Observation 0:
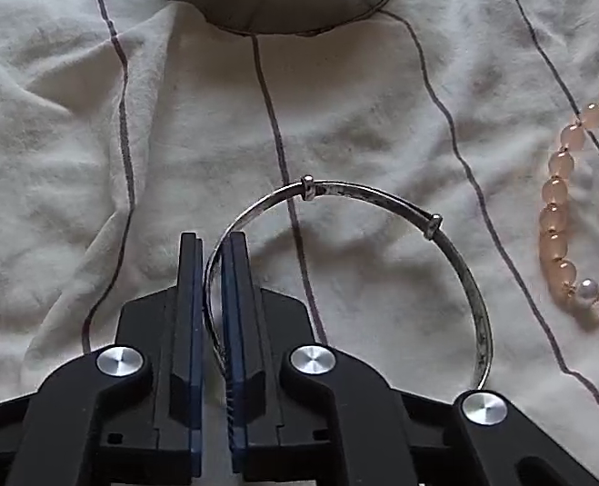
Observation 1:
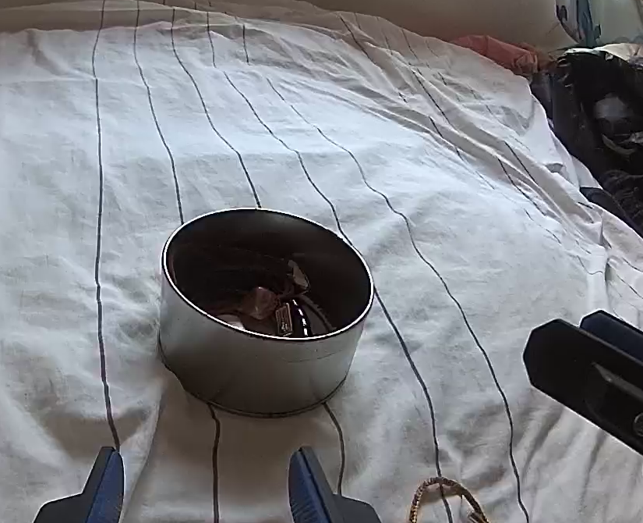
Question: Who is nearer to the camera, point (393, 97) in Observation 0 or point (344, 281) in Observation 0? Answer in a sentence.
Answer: Point (344, 281) in Observation 0 is closest.

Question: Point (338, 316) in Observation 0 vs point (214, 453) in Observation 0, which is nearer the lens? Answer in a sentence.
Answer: Pretty sure it's point (214, 453) in Observation 0.

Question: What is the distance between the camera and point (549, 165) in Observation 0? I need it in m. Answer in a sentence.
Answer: Point (549, 165) in Observation 0 sits about 0.164 metres away.

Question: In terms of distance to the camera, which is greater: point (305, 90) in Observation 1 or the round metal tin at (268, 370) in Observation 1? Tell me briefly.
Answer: Looks like point (305, 90) in Observation 1.

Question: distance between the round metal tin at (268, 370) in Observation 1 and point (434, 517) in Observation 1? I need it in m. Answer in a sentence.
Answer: That's roughly 0.100 metres.

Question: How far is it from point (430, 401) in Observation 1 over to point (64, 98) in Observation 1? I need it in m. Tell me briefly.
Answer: Roughly 0.416 metres in a straight line.

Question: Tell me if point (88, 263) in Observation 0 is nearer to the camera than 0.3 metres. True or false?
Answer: true

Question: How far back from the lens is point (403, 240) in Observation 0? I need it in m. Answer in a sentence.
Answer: Its depth is about 0.145 metres.

